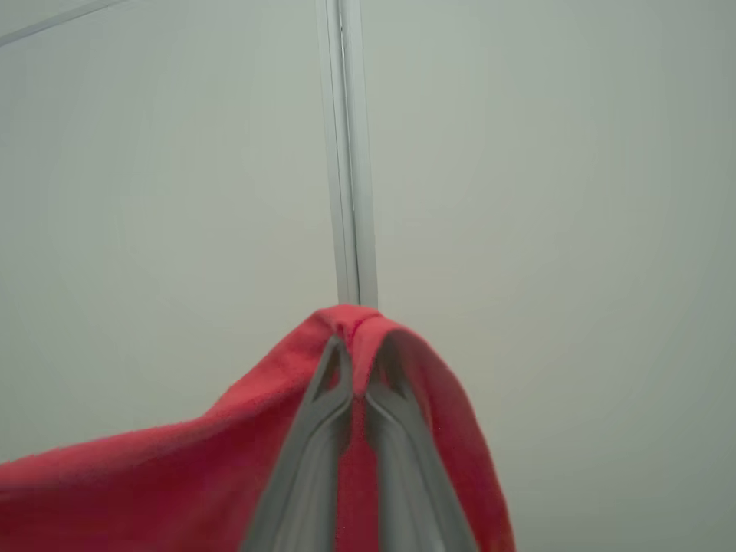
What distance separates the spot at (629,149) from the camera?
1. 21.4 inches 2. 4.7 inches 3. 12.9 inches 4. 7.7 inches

1. 21.4 inches

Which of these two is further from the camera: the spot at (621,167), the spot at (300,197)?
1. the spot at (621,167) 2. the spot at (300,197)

2. the spot at (300,197)

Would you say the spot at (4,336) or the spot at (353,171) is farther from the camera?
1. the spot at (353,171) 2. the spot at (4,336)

2. the spot at (4,336)

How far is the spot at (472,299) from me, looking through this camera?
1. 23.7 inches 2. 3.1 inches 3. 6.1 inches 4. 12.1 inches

1. 23.7 inches

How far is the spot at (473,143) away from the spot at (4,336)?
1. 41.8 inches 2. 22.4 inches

1. 41.8 inches

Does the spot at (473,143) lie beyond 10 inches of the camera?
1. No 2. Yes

2. Yes

